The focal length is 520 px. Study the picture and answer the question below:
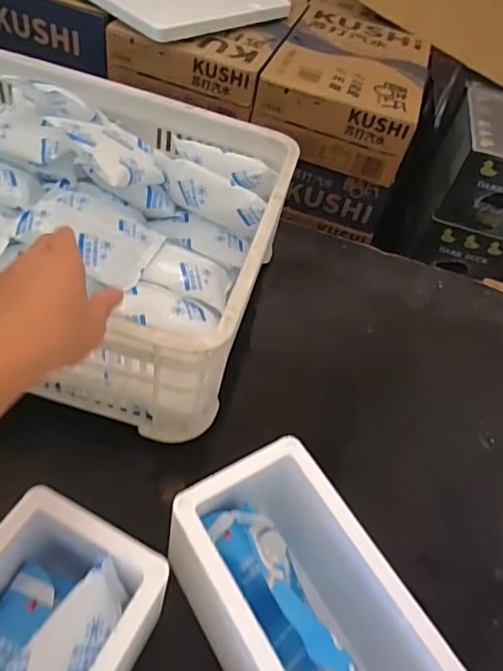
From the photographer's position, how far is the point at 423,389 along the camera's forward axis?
27.16 inches

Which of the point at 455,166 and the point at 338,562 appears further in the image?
the point at 455,166

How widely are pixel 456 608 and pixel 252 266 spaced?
404mm

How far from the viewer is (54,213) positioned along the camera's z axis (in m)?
0.590

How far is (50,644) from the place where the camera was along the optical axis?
35.4 cm

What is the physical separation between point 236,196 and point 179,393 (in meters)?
0.260

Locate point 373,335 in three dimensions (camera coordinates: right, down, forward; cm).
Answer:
(17.5, -0.1, 74.1)

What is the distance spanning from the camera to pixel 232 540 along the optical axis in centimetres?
42.9

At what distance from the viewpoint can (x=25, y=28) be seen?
2.998 feet

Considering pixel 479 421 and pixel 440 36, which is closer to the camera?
pixel 479 421

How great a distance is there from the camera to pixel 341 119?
0.830 metres

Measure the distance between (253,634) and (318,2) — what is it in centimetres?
117.6

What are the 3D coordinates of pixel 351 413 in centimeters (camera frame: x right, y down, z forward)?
(12.4, 9.7, 64.6)

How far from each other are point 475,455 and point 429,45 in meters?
0.836

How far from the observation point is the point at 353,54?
3.070ft

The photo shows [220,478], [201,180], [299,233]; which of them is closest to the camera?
[220,478]

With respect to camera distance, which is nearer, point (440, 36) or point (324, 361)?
point (324, 361)

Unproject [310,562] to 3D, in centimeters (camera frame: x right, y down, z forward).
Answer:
(5.6, 21.6, 49.7)

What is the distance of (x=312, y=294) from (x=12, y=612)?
1.753 feet

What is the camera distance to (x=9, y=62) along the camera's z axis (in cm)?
71.5

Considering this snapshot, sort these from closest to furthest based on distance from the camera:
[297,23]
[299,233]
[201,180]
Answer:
1. [201,180]
2. [299,233]
3. [297,23]

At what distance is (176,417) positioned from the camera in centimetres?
57.4

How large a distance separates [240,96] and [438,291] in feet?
1.494
